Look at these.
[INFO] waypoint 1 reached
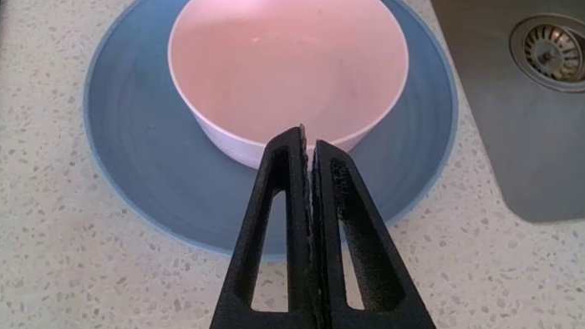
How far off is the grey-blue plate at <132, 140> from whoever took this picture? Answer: 28.2 cm
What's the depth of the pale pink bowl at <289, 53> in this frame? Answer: 32.1 cm
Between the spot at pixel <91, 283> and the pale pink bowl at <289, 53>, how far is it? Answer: 16.9 cm
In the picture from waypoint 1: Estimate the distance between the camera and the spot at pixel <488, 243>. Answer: 28.7 cm
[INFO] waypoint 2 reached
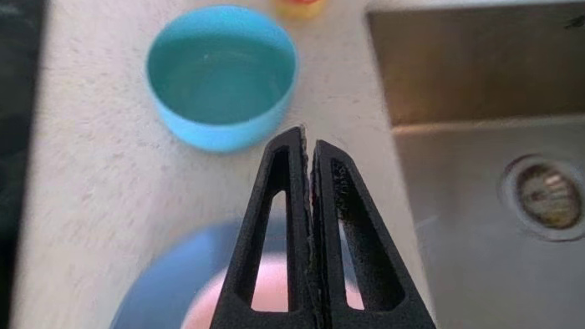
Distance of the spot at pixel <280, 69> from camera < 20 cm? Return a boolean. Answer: false
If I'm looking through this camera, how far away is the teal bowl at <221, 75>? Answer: 44.4 cm
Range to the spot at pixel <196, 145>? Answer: 39.7 cm
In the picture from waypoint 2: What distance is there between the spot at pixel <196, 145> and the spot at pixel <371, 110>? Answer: 14.7 cm
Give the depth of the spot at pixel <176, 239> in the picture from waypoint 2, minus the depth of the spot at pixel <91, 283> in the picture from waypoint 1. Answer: 11.2 cm
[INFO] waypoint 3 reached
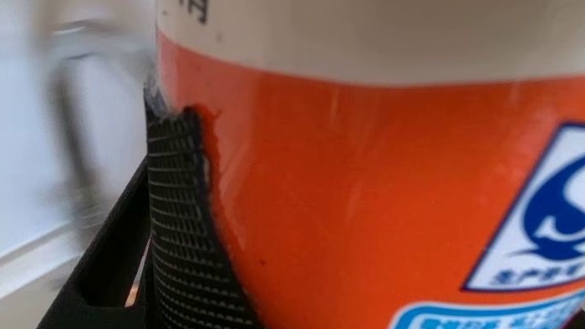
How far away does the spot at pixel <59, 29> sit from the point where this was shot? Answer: 44.1 cm
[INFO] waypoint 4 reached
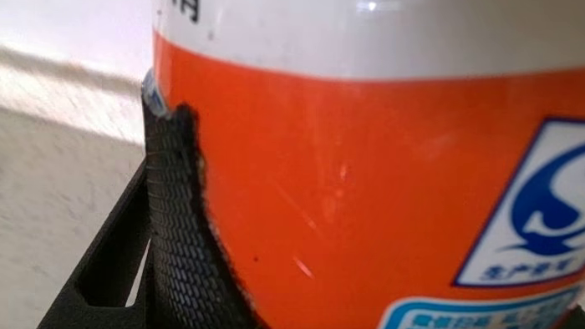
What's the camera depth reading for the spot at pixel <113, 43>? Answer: 30.1 cm
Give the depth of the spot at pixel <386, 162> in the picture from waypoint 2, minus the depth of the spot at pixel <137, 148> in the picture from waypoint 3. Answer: -13.2 cm
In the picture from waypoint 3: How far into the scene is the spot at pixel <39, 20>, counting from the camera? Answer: 42.4 cm
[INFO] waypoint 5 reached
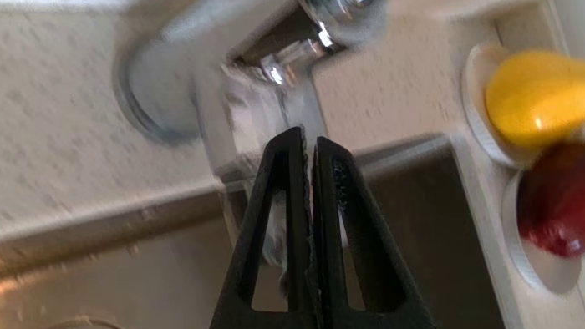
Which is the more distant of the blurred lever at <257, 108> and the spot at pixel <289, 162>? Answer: the blurred lever at <257, 108>
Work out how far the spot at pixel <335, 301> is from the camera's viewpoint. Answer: 8.8 cm
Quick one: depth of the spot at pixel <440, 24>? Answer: 44.6 cm
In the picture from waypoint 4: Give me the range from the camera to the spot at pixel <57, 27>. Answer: 30.2 cm
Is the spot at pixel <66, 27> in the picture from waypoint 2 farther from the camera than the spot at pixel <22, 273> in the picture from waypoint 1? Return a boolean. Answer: true
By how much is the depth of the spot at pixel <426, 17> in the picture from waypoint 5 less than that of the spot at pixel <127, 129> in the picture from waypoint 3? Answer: 11.1 cm
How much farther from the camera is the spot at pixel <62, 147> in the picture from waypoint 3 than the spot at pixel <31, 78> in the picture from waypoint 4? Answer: 11.5 cm
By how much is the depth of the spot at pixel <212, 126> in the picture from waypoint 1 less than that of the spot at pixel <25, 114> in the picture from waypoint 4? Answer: 9.9 cm
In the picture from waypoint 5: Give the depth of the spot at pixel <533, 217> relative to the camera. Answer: 41.2 cm
